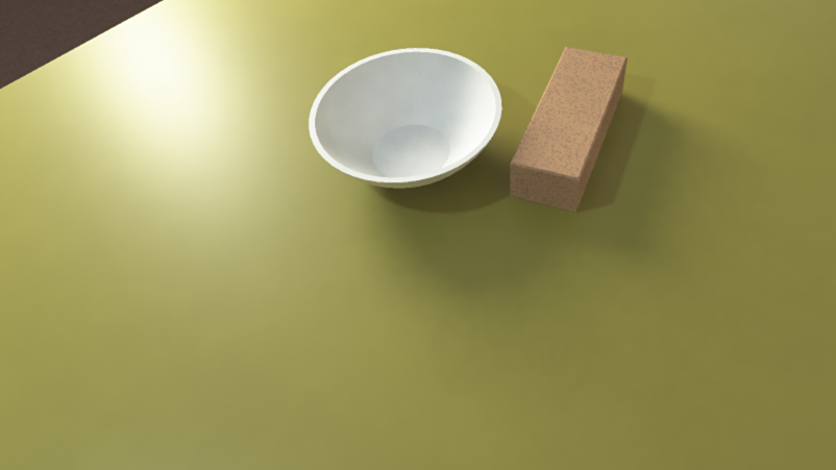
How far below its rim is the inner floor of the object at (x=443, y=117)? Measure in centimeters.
2.9 centimetres
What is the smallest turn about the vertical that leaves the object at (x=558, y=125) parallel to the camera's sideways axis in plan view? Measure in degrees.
66°
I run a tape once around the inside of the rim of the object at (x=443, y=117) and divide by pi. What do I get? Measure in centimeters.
8.7 centimetres
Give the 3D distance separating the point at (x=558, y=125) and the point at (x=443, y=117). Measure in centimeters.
6.4 centimetres
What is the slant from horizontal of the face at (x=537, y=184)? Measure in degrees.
90°
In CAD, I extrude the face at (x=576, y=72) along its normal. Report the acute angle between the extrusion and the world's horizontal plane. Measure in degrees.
90°
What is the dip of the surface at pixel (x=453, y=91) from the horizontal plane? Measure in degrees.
50°
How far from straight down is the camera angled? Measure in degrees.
38°
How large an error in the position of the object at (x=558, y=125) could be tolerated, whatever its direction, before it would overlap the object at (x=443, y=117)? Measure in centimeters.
1.3 centimetres
